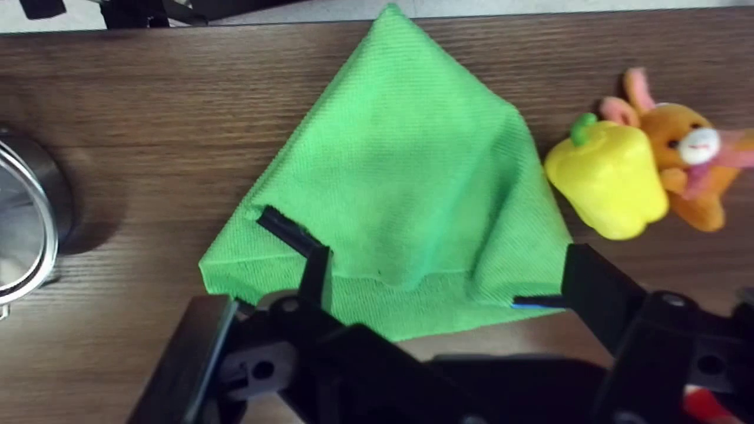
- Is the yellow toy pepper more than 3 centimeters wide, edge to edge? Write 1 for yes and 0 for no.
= 1
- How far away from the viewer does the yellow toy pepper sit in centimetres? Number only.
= 22.1
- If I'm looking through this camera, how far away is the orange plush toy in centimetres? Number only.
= 21.9
